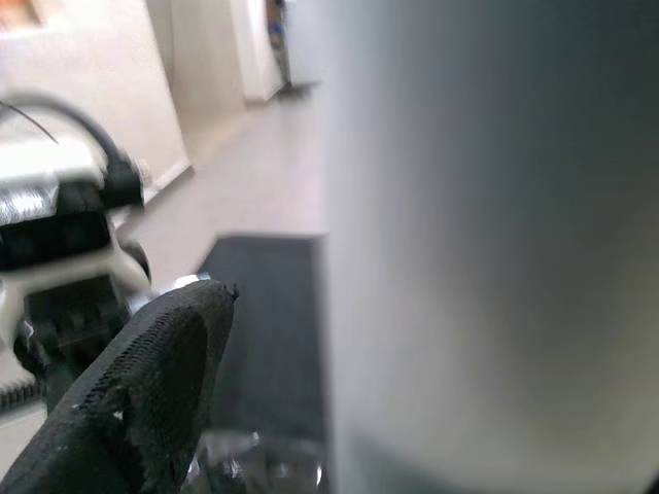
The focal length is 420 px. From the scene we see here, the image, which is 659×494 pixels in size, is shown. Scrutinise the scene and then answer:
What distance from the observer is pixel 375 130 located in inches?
3.32

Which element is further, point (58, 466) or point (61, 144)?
point (61, 144)

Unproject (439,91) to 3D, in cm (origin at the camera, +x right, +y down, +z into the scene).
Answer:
(1.9, -2.7, 7.4)

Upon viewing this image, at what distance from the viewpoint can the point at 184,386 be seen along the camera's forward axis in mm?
73

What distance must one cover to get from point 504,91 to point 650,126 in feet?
0.072

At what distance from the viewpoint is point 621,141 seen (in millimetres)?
65

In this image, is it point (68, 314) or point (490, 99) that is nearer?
point (490, 99)

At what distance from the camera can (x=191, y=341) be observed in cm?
7.6

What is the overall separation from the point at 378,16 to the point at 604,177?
48 mm

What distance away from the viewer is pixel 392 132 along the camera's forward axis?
3.23 inches

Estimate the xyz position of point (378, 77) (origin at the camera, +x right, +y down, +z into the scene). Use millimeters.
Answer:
(9, -32, 80)

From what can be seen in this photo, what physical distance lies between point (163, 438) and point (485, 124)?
0.076m

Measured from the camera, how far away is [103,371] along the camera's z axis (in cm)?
6.3

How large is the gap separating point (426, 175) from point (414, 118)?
0.011 m

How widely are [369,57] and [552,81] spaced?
0.033 meters

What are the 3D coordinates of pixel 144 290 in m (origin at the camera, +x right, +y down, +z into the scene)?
(-0.089, 0.023, 0.198)

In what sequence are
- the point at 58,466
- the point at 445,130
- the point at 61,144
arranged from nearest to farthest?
the point at 58,466, the point at 445,130, the point at 61,144

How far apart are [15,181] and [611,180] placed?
172 mm

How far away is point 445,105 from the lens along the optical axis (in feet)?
0.245

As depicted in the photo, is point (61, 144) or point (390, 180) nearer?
point (390, 180)

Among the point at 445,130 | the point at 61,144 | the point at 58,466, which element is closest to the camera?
the point at 58,466

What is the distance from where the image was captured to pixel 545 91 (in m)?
0.066

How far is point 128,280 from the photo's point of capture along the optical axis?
189 mm
